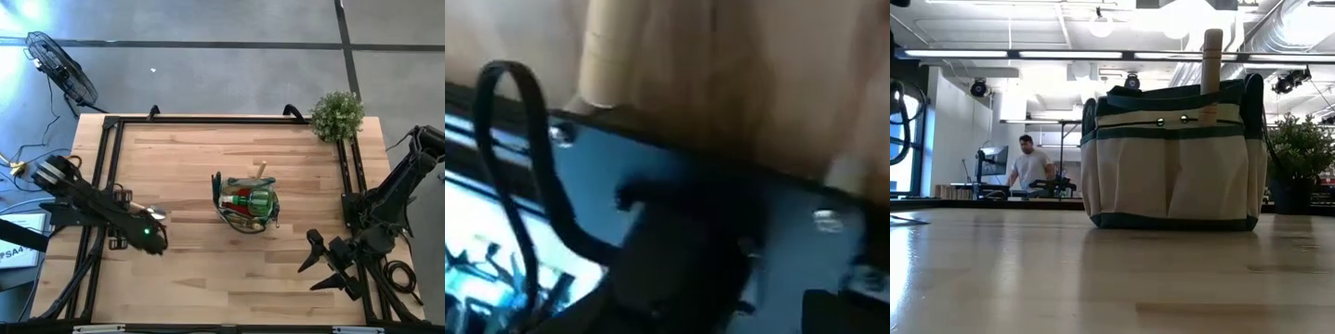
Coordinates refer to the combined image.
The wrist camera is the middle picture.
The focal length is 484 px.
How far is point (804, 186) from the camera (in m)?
0.15
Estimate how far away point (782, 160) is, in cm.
17.4
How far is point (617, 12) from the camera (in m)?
0.13
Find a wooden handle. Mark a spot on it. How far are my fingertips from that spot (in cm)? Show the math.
Where the fingertips would meet: at (707, 315), depth ≈ 11.0 cm
Wooden handle: at (627, 35), depth ≈ 13.7 cm
Forward = object depth - fingertip depth = 13.7 - 11.0 = 2.7 cm
Right of the fingertips ≈ -2.0 cm
Down from the fingertips ≈ -7.5 cm
Straight-line distance = √(forward² + right² + down²) = √(2.7² + (-2.0)² + (-7.5)²) = 8.2 cm
